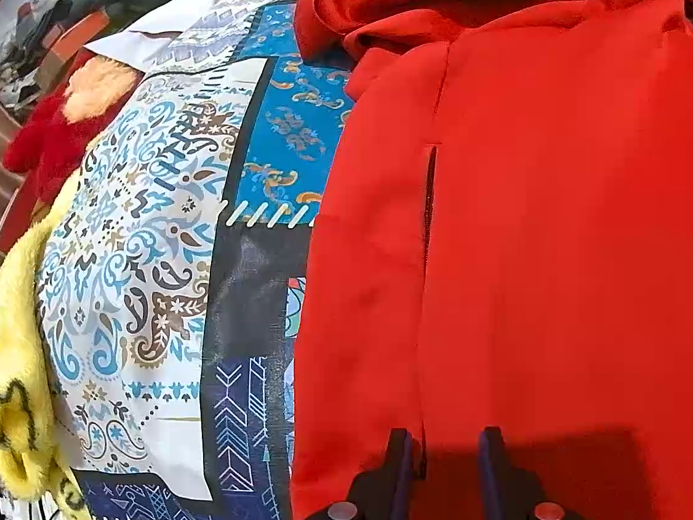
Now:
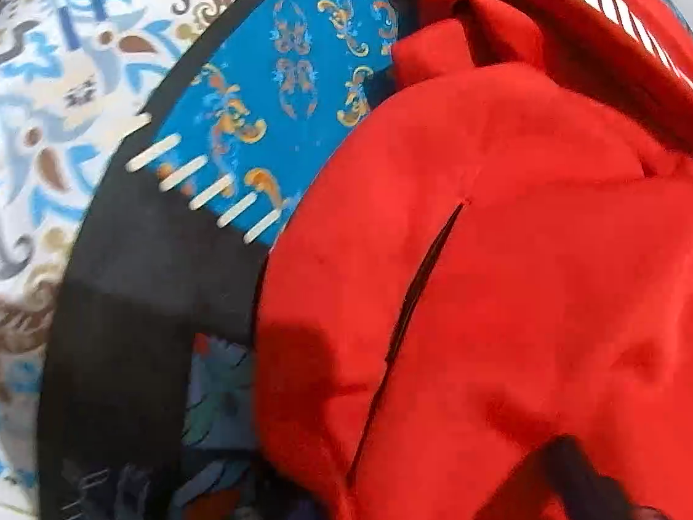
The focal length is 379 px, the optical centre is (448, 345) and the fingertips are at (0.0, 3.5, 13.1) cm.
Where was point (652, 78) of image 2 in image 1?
out of view
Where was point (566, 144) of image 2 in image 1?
[482, 63]
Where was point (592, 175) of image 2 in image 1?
[516, 64]
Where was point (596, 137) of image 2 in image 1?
[503, 42]
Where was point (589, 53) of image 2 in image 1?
out of view
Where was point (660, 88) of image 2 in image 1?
out of view
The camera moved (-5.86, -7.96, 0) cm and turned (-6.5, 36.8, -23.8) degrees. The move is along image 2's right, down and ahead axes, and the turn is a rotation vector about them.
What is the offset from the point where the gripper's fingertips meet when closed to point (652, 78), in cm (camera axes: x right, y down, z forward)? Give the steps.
Match in image 1: out of view, so can't triangulate
Depth ≈ 13.7 cm
Right of the camera ≈ 10.5 cm
Down from the camera ≈ -13.7 cm
From the fingertips = (right, down, depth) − fingertips = (10.5, -13.7, 13.7) − (0.0, 3.5, 13.1) = (10.5, -17.2, 0.6) cm
Would closing now pinch that exact spot? no
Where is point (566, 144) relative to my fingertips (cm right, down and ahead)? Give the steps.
Match in image 1: (482, 63)
Lens distortion: too large to triangulate
Depth ≈ 13.6 cm
Right of the camera ≈ 4.9 cm
Down from the camera ≈ -8.4 cm
From the fingertips = (right, down, depth) − fingertips = (4.9, -8.4, 13.6) − (0.0, 3.5, 13.1) = (4.9, -11.9, 0.5) cm
Would closing now pinch that exact spot? no
